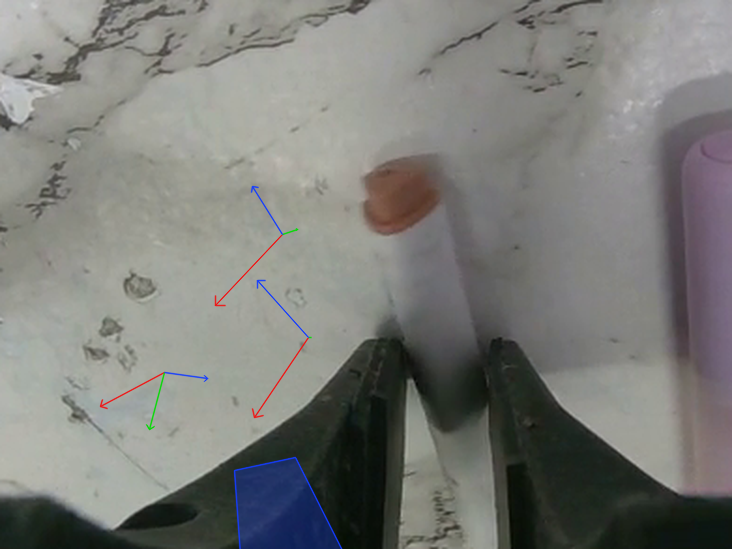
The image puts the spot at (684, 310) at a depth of 14 cm.
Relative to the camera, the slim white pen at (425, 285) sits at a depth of 14 cm.
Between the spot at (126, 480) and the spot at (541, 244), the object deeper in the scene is the spot at (126, 480).
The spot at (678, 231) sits 13 cm from the camera.
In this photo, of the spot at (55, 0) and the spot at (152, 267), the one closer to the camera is the spot at (55, 0).
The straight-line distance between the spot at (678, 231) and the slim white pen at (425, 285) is 4 cm.
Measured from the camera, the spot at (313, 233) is 14 cm away.
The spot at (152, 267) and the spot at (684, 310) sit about 9 cm from each other.
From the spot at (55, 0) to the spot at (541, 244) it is 8 cm.
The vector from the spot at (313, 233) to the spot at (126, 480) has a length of 8 cm.
